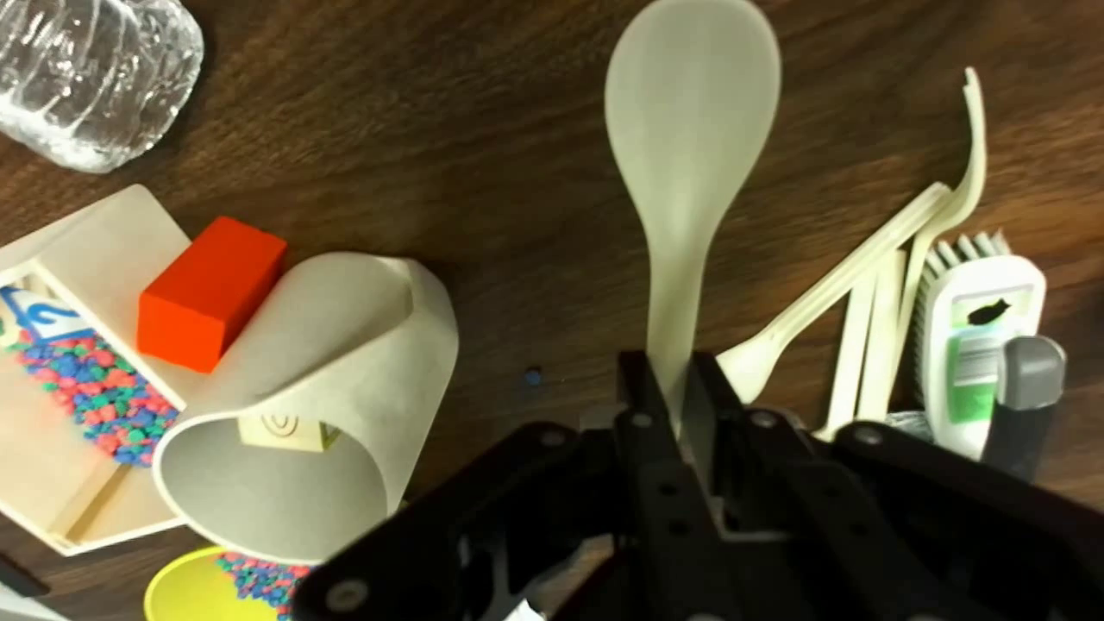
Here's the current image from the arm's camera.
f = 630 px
(1) What's the grasp width for the orange-red block @ 194,302?
A) 34mm
B) 61mm
Solution: A
(2) Between the dice @ 284,433 and the wooden box @ 121,233, what's the distance?
A) 34mm
B) 99mm
C) 58mm
D) 169mm
Solution: B
(3) Which is nearer to the camera, would you say: the white mug or the scrubbing brush?
A) the scrubbing brush
B) the white mug
Solution: B
